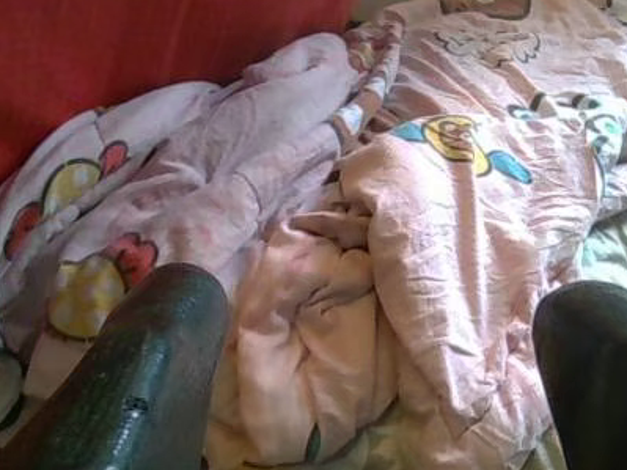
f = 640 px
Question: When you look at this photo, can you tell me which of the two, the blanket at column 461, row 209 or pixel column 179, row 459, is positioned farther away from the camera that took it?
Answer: The blanket at column 461, row 209 is the farther one.

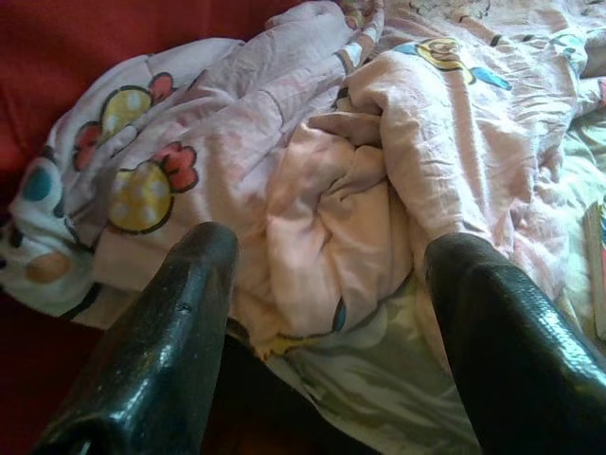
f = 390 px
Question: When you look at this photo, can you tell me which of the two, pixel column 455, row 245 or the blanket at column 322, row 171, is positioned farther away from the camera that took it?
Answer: The blanket at column 322, row 171 is the farther one.

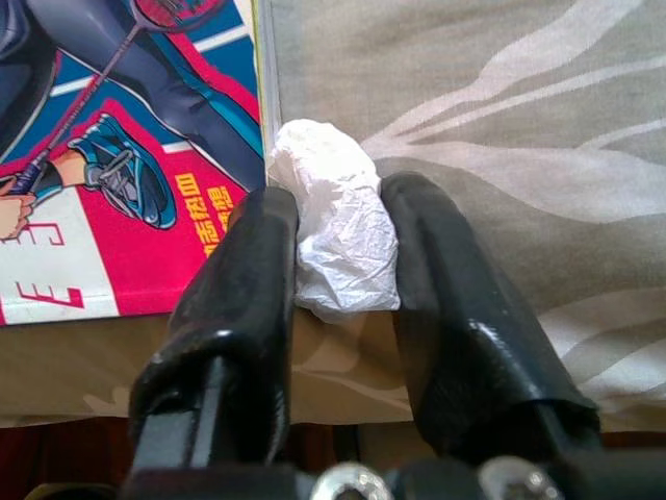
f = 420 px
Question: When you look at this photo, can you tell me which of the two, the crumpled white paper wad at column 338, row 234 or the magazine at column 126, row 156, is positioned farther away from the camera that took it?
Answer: The magazine is the farther one.

